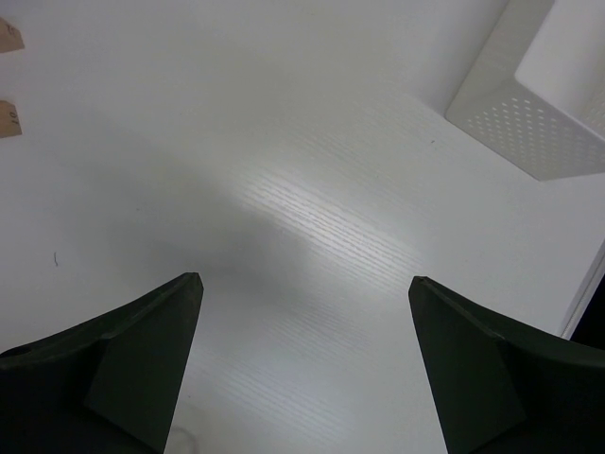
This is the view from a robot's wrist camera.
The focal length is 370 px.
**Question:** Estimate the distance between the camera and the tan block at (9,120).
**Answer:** 29 cm

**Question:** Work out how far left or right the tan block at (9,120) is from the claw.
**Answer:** 24 cm left

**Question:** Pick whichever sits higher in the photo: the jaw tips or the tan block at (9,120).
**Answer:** the tan block at (9,120)

